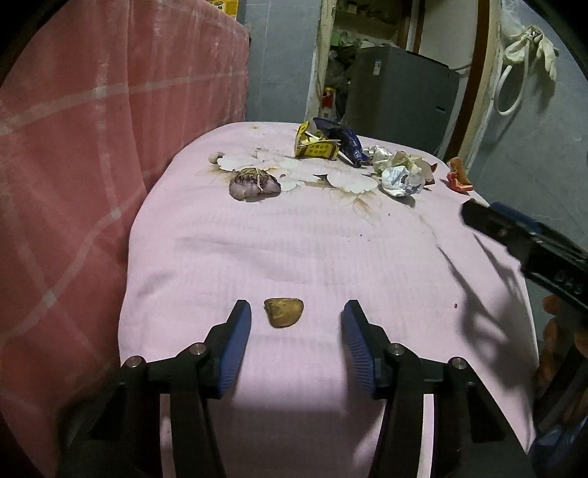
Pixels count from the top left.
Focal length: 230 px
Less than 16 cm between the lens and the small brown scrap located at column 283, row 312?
yep
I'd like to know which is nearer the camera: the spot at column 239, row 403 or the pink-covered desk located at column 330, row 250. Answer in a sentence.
The spot at column 239, row 403 is closest.
